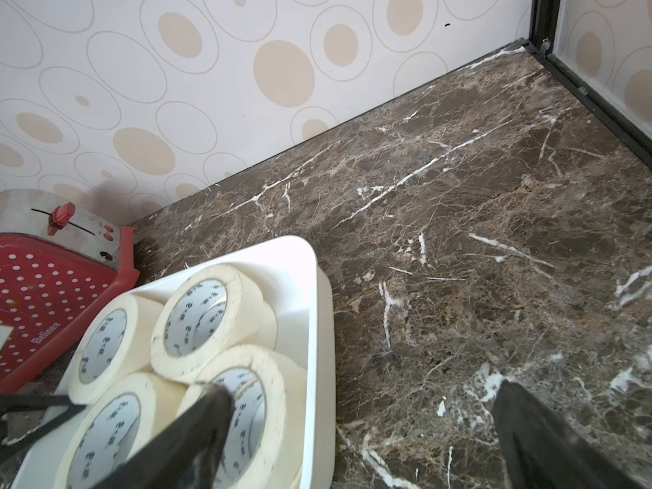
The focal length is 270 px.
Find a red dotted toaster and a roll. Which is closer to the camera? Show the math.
Red dotted toaster: pixel (53, 257), depth: about 40.1 cm
Roll: pixel (194, 313), depth: about 31.7 cm
Depths: 31.7 < 40.1
Closer to the camera: roll
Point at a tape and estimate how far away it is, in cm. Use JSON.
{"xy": [126, 333], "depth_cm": 31.3}
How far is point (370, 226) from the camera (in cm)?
36.8
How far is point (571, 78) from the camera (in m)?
0.43
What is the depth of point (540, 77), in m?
0.39
